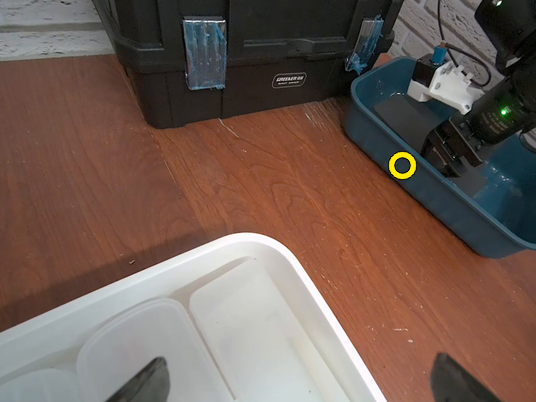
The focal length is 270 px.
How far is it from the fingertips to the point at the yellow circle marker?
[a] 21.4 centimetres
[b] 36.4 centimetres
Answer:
b
